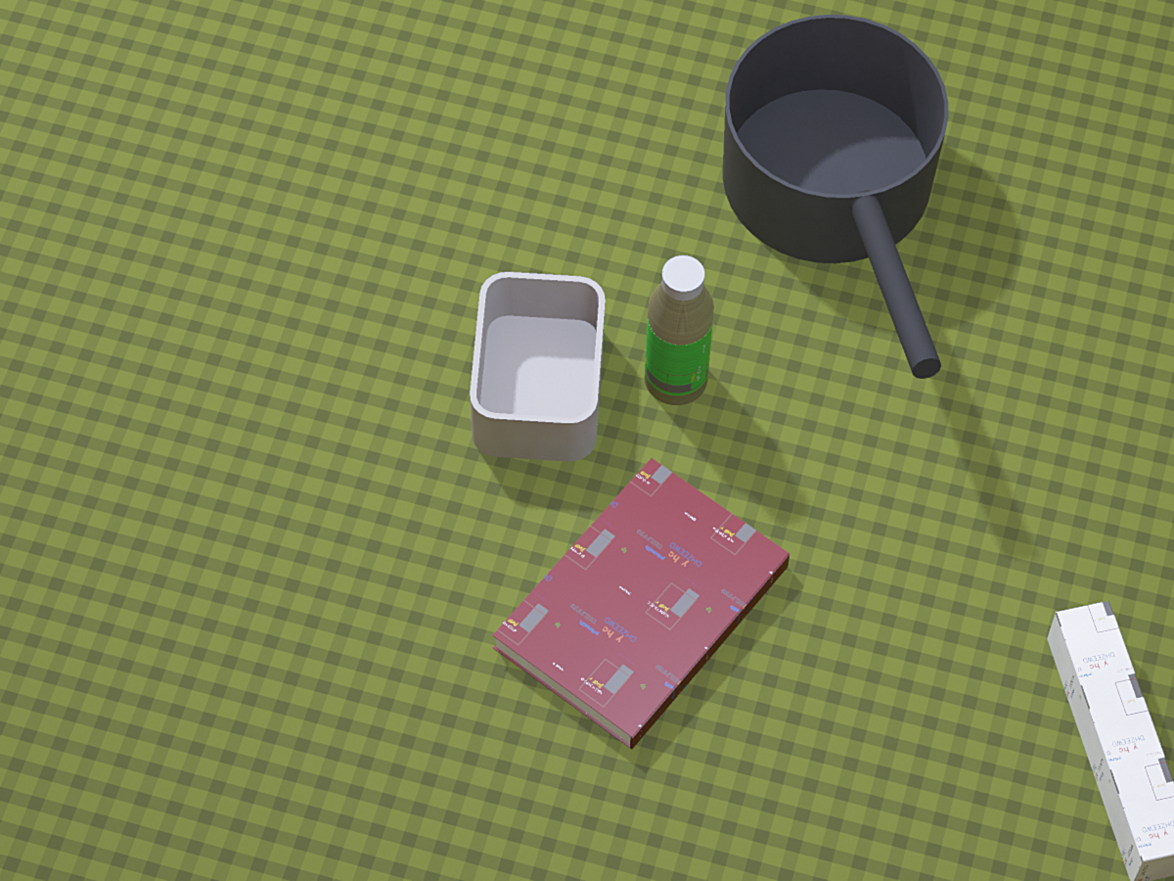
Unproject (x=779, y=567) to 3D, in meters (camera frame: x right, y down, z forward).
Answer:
(0.139, 0.092, 2.249)

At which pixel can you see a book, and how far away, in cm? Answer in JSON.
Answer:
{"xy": [641, 602], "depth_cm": 223.2}

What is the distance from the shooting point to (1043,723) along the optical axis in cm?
221.2

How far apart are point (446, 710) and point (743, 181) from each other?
0.473 m

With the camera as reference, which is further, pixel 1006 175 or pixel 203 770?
pixel 1006 175

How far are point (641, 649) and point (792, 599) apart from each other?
4.90 inches

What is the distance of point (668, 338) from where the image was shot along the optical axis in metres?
2.255

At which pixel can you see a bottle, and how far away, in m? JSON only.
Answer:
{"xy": [679, 334], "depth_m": 2.247}

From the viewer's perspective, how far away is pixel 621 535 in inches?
88.89

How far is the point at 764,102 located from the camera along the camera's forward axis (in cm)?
246.3

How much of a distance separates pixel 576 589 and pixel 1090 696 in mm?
372

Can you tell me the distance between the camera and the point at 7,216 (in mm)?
2413

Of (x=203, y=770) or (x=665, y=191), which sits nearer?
(x=203, y=770)

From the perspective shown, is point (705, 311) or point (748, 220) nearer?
point (705, 311)

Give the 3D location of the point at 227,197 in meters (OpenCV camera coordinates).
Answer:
(-0.281, -0.190, 2.424)

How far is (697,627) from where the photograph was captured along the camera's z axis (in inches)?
87.49

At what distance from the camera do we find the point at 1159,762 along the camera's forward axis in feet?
7.054

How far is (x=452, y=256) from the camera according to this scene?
239.9cm

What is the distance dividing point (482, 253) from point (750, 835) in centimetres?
51.9
